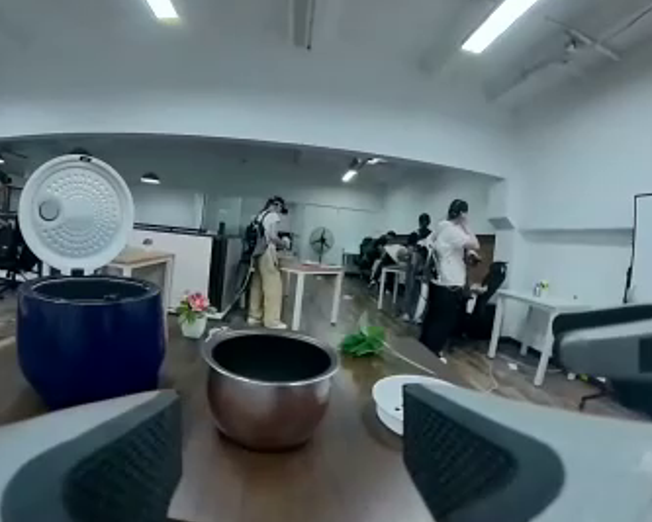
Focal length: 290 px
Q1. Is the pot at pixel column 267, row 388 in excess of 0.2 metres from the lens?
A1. Yes

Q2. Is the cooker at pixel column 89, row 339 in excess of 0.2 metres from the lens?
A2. Yes

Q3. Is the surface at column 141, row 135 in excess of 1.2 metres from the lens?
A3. Yes

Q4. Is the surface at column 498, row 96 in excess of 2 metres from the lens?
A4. Yes

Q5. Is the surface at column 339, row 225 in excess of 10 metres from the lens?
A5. No

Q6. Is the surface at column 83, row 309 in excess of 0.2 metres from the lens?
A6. Yes

